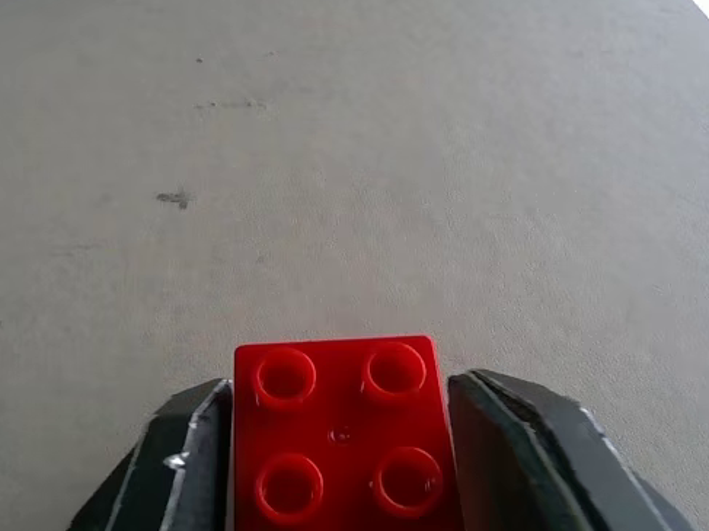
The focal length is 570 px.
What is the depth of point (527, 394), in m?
0.08
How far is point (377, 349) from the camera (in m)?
0.09
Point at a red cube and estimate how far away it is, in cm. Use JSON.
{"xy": [347, 486], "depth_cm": 8.7}
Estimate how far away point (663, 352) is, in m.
0.13
